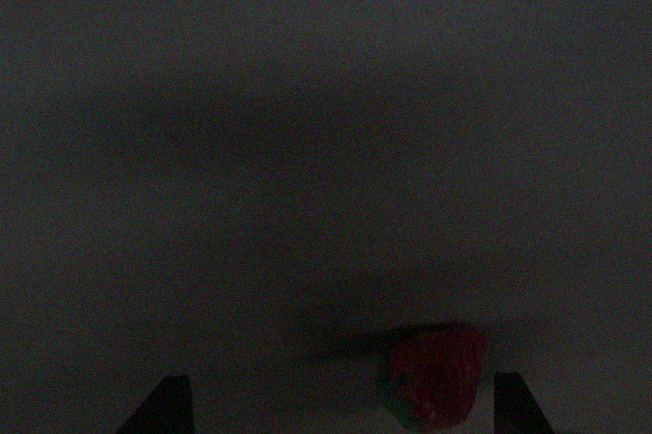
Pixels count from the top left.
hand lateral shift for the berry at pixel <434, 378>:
Right: 28 millimetres.
